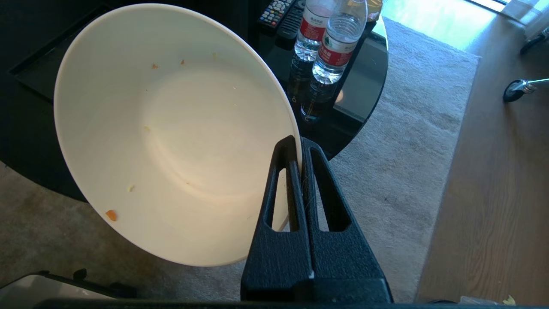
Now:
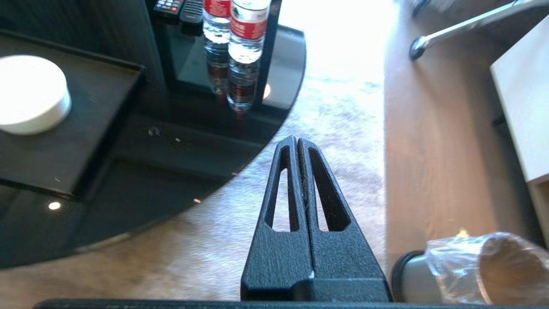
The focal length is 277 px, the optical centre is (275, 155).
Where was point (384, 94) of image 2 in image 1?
[460, 132]
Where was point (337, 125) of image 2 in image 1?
[401, 152]
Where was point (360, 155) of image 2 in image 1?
[416, 188]
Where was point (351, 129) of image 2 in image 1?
[414, 160]
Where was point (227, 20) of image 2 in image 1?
[317, 43]
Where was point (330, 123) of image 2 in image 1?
[393, 149]
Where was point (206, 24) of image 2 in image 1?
[298, 42]
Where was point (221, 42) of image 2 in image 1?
[307, 59]
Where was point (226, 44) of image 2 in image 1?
[311, 62]
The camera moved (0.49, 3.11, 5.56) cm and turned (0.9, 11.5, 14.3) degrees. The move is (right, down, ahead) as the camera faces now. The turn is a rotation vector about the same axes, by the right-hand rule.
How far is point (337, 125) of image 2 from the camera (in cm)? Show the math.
Match in image 1: (401, 152)
Lens distortion: small
Corrected for the turn = (401, 152) rotated by (-0.9, -11.5, -14.3) degrees = (335, 134)
Disparity in y = 134 - 125 = 9 px, too small to triangulate
Estimated depth: about 107.9 cm
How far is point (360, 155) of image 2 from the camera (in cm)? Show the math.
Match in image 1: (416, 188)
Lens distortion: small
Corrected for the turn = (416, 188) rotated by (-0.9, -11.5, -14.3) degrees = (356, 163)
Disparity in y = 163 - 155 = 8 px, too small to triangulate
Estimated depth: about 102.9 cm
